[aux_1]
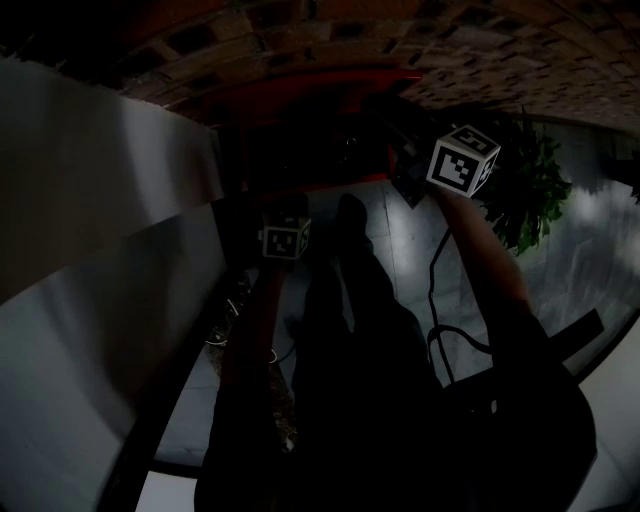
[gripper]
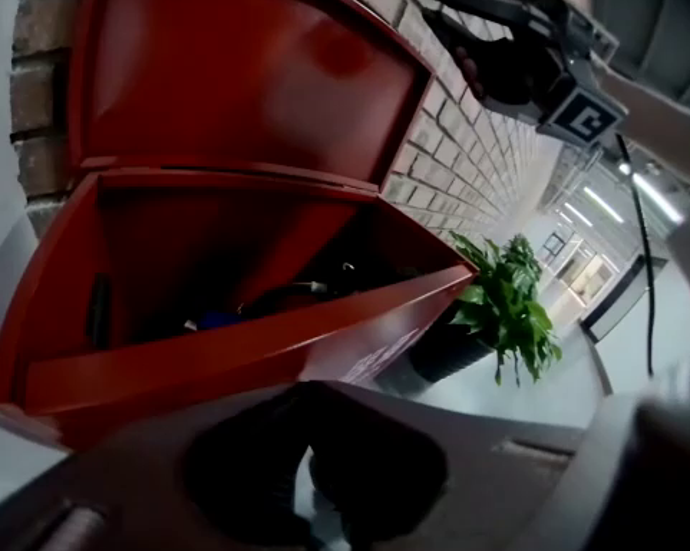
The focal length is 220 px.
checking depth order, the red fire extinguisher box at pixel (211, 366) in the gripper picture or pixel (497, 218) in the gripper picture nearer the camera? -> red fire extinguisher box at pixel (211, 366) in the gripper picture
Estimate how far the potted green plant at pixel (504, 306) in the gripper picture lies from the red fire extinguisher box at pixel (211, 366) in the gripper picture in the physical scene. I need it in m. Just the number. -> 0.769
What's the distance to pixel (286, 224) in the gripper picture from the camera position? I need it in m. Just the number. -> 0.250
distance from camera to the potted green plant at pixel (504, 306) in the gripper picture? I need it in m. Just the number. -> 0.606
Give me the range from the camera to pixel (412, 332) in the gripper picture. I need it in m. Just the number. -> 0.227
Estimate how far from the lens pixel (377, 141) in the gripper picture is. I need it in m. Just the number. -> 0.264
